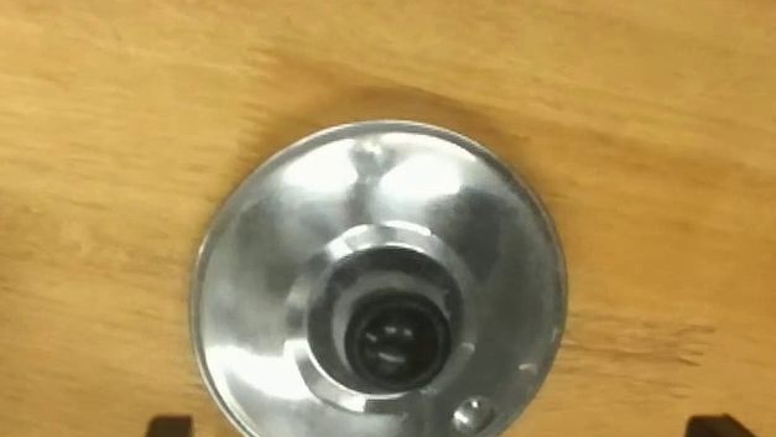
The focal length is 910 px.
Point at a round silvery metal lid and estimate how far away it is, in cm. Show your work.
Pixel: (379, 297)
Edges: (245, 434), (509, 170)
Size in pixels = √((509 − 245)² + (434 − 170)²) = 373 px
Physical size ≈ 9.5 cm
Distance = focal length × physical size ÷ size in pixels = 910 × 9.5 ÷ 373 = 23.2 cm
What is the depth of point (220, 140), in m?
0.23
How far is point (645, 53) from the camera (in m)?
0.22
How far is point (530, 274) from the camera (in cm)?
23.1
